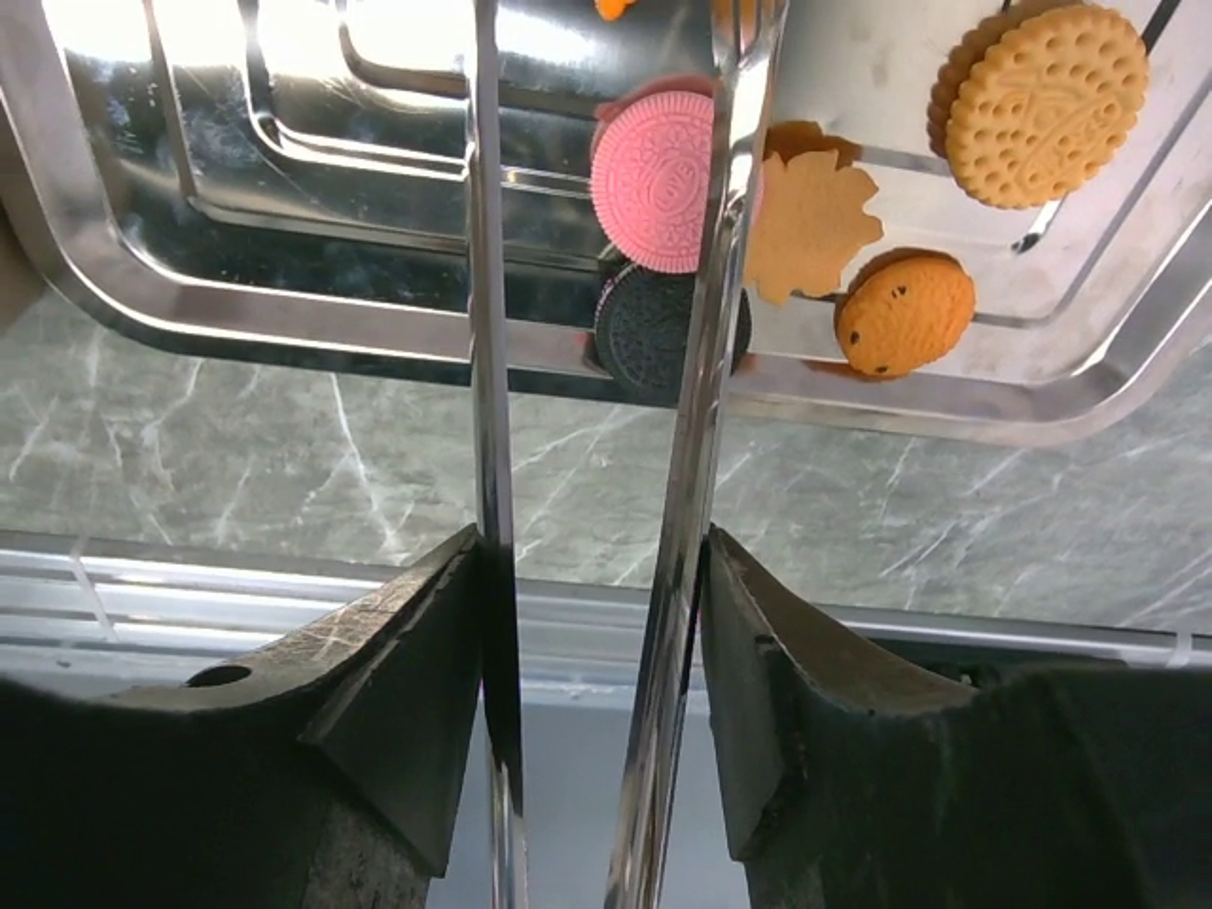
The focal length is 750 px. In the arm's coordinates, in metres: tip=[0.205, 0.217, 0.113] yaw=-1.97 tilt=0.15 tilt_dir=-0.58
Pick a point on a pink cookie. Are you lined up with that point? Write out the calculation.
Pink cookie: pixel (654, 177)
Going straight down, the gripper lands at: (596, 310)
Gap right in the picture ~ 0.015 m
Gap up in the picture ~ 0.039 m
Picture right, in the arm's axes = (cos(yaw), sin(yaw)) = (cos(-1.97), sin(-1.97)) = (-0.389, -0.921)
Picture up, in the arm's axes = (-sin(yaw), cos(yaw)) = (0.921, -0.389)
Move = gap right * picture right + gap up * picture up = 0.015 * (-0.389, -0.921) + 0.039 * (0.921, -0.389) = (0.030, -0.029) m
Goal = tip + move = (0.205, 0.217) + (0.030, -0.029) = (0.235, 0.188) m
Distance to move = sqrt(0.030**2 + (-0.029)**2) = 0.042 m
Lined up (within 0.02 m)? 0.042 >= 0.02, so no
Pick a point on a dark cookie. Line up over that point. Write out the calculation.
Dark cookie: pixel (644, 332)
Going straight down, the gripper lands at: (596, 310)
Gap right in the picture ~ 0.013 m
Gap up in the picture ~ -0.006 m
Picture right, in the arm's axes = (cos(yaw), sin(yaw)) = (cos(-1.97), sin(-1.97)) = (-0.389, -0.921)
Picture up, in the arm's axes = (-sin(yaw), cos(yaw)) = (0.921, -0.389)
Move = gap right * picture right + gap up * picture up = 0.013 * (-0.389, -0.921) + (-0.006) * (0.921, -0.389) = (-0.011, -0.010) m
Goal = tip + move = (0.205, 0.217) + (-0.011, -0.010) = (0.194, 0.207) m
Distance to move = sqrt((-0.011)**2 + (-0.010)**2) = 0.015 m
Lined up before the move (within 0.02 m)? 0.015 < 0.02, so yes
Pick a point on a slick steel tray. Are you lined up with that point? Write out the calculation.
Slick steel tray: pixel (114, 266)
Going straight down, the gripper lands at: (596, 310)
Gap right in the picture ~ -0.138 m
Gap up in the picture ~ 0.013 m
Picture right, in the arm's axes = (cos(yaw), sin(yaw)) = (cos(-1.97), sin(-1.97)) = (-0.389, -0.921)
Picture up, in the arm's axes = (-sin(yaw), cos(yaw)) = (0.921, -0.389)
Move = gap right * picture right + gap up * picture up = -0.138 * (-0.389, -0.921) + 0.013 * (0.921, -0.389) = (0.066, 0.122) m
Goal = tip + move = (0.205, 0.217) + (0.066, 0.122) = (0.271, 0.339) m
Distance to move = sqrt(0.066**2 + 0.122**2) = 0.139 m
Lined up (within 0.02 m)? 0.139 >= 0.02, so no
